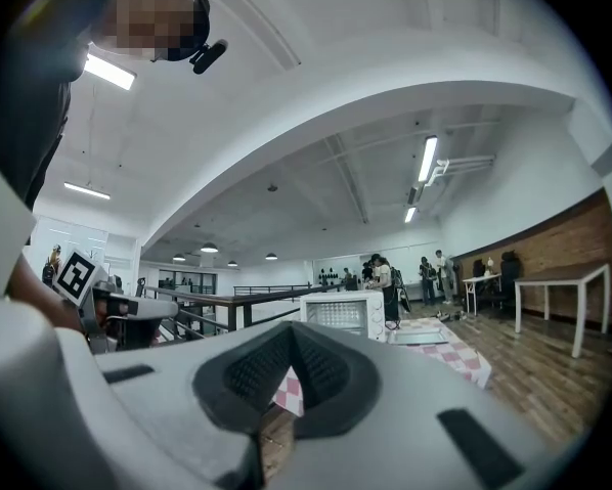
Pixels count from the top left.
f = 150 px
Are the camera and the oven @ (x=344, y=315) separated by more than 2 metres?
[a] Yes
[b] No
b
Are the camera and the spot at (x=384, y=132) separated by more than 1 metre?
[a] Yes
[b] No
a
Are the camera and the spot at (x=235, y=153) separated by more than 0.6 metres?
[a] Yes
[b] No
a
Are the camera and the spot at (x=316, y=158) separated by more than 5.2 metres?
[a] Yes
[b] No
b
